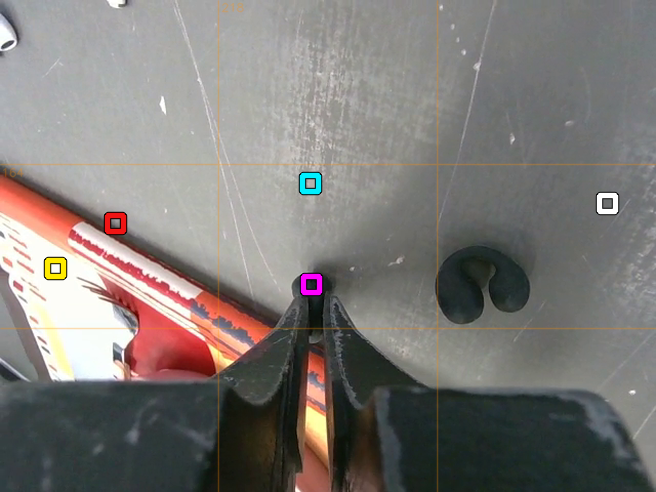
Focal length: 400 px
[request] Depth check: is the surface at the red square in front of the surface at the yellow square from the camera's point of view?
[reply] Yes.
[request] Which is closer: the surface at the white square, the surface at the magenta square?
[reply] The surface at the white square, by the look of it.
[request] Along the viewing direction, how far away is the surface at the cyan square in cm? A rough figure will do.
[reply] That's 14 centimetres.
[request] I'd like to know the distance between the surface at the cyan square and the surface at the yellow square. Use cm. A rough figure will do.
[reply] Approximately 24 centimetres.
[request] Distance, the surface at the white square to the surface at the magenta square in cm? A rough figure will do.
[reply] Around 10 centimetres.
